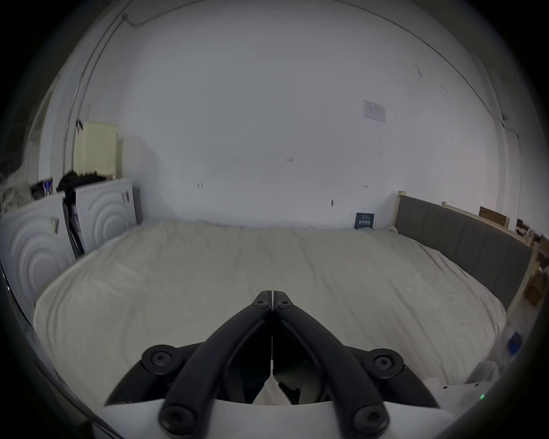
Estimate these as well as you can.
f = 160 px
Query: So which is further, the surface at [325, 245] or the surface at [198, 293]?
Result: The surface at [325, 245] is farther.
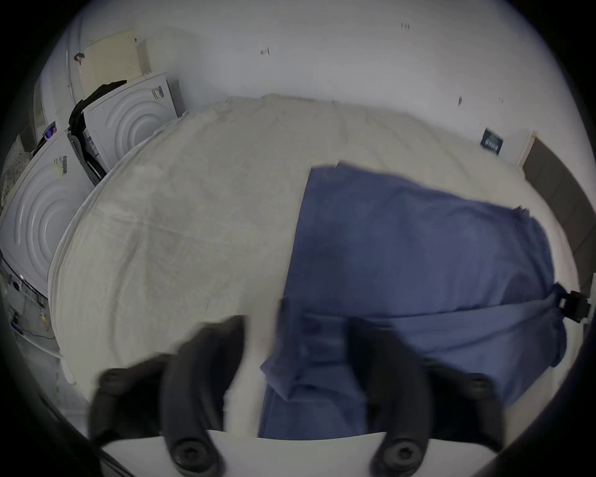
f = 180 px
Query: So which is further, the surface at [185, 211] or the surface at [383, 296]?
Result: The surface at [185, 211] is farther.
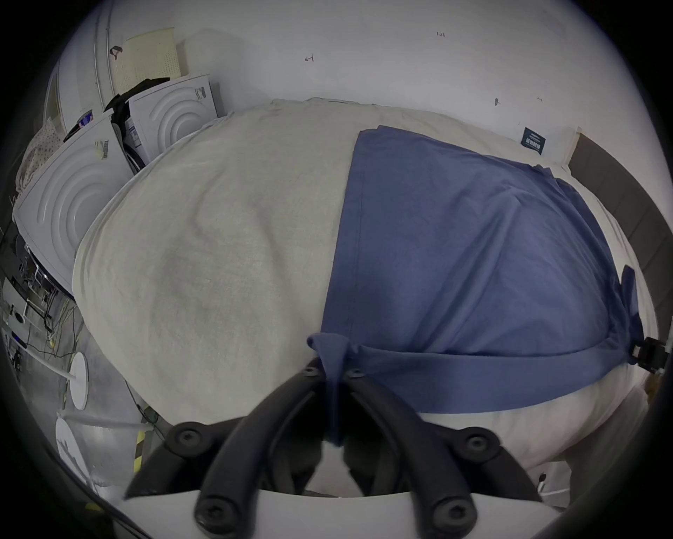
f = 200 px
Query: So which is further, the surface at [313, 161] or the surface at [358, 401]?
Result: The surface at [313, 161] is farther.
